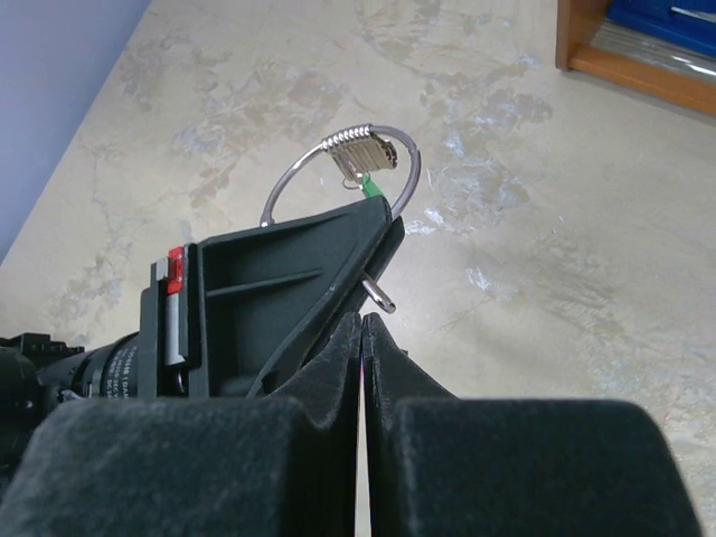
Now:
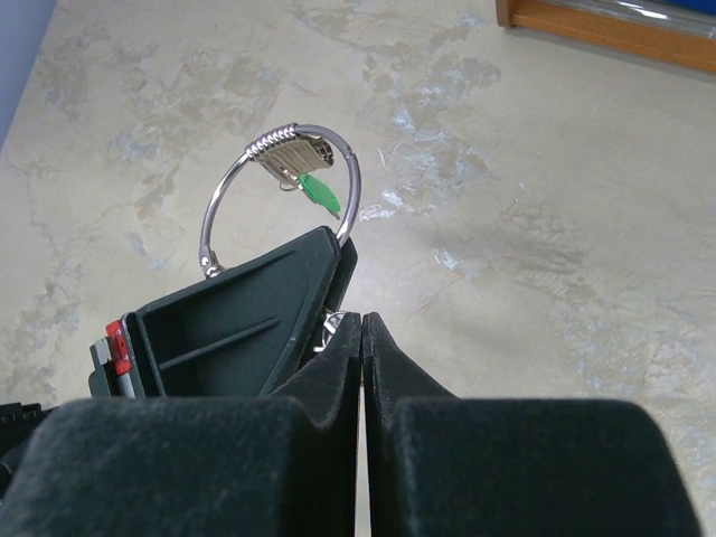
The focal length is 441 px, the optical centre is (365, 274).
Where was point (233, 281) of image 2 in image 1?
moved
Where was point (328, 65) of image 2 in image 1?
[389, 87]
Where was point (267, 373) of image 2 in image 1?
moved
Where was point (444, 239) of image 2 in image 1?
[480, 261]
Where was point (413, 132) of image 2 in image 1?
[462, 157]
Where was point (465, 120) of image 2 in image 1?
[514, 151]
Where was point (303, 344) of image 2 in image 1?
moved
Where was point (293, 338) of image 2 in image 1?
moved
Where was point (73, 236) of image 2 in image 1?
[128, 216]
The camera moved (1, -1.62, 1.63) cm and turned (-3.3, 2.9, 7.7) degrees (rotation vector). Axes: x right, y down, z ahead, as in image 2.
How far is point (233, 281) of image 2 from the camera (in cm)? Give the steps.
Match in image 1: it moved, so can't triangulate
Depth ≈ 16.6 cm
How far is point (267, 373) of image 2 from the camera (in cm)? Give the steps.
Match in image 1: it moved, so can't triangulate
Depth ≈ 15.9 cm
